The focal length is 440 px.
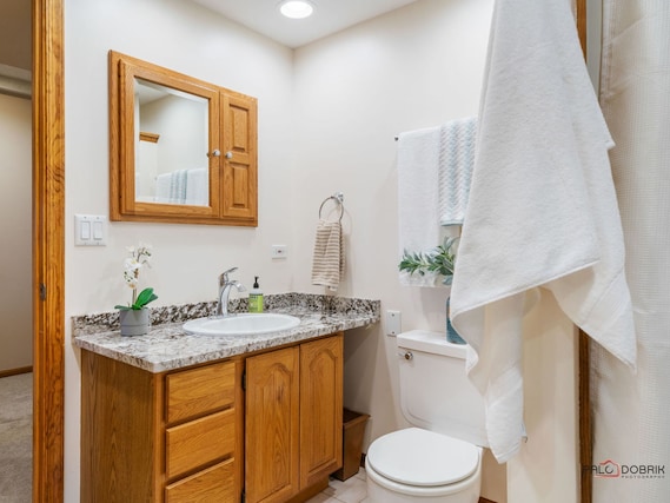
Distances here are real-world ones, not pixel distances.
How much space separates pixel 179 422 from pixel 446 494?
2.84ft

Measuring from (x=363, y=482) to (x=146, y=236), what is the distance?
1.56 m

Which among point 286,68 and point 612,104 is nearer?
point 612,104

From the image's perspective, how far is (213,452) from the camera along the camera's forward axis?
4.85 ft

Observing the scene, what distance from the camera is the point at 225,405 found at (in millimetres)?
1521

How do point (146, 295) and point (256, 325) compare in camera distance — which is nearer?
point (146, 295)

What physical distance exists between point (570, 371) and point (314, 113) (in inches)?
85.0

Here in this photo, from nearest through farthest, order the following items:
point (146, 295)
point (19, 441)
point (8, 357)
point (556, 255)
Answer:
1. point (556, 255)
2. point (146, 295)
3. point (19, 441)
4. point (8, 357)

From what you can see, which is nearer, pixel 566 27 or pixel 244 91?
pixel 566 27

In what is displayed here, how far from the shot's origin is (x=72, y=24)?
5.39 feet

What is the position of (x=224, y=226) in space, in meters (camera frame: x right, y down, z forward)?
(-0.56, -0.13, 2.21)

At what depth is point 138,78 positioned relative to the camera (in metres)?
1.84

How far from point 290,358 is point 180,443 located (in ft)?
1.76

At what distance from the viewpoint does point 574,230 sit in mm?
532

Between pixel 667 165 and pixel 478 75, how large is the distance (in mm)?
1540

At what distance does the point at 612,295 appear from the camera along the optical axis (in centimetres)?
53

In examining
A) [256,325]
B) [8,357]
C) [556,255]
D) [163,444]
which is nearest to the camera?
[556,255]

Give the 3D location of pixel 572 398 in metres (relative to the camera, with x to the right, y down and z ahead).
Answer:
(0.33, 0.20, 0.62)

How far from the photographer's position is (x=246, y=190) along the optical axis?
2.28m

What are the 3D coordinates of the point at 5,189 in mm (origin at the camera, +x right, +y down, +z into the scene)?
(-2831, -536, 3655)

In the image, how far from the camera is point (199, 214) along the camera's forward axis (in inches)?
81.0

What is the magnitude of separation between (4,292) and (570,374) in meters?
4.41

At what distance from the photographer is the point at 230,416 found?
1.53 meters
